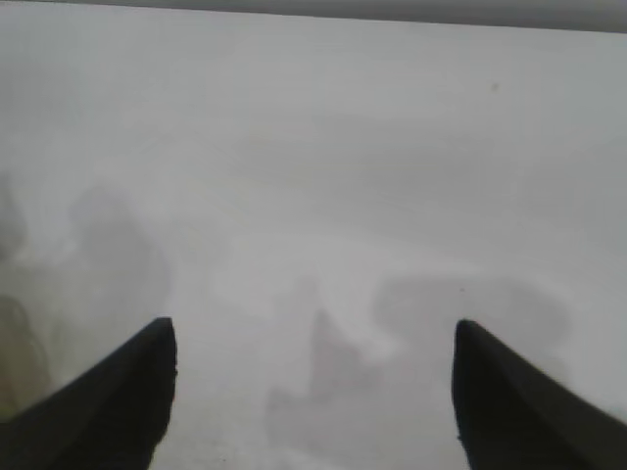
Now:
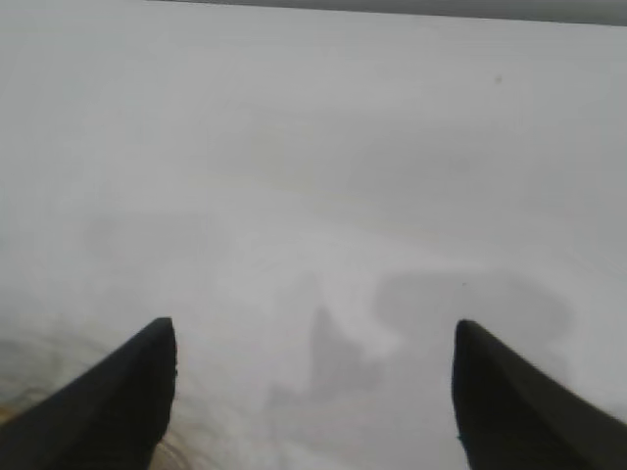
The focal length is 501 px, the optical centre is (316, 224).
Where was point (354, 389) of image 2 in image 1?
[353, 393]
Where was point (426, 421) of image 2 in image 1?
[425, 425]
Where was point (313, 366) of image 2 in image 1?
[312, 370]
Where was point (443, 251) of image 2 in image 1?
[441, 254]
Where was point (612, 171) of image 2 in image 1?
[608, 176]
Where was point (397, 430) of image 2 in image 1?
[396, 434]
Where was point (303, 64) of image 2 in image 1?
[301, 70]
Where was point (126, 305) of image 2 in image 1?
[123, 309]
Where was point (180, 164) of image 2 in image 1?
[178, 168]
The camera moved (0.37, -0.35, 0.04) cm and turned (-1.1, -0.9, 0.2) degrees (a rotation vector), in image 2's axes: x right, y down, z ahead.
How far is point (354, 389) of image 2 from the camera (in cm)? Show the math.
Match in image 1: (353, 393)
Lens distortion: small
With the camera's turn undone = (353, 393) rotated by (1.1, 0.9, -0.2) degrees = (361, 382)
Parallax in x = 361 − 354 = 7 px, too small to triangulate
Estimated depth ≈ 27.4 cm
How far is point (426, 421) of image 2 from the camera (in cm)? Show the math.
Match in image 1: (425, 425)
Lens distortion: small
With the camera's turn undone = (425, 425) rotated by (1.1, 0.9, -0.2) degrees = (433, 414)
Parallax in x = 433 − 426 = 7 px, too small to triangulate
Estimated depth ≈ 25.9 cm
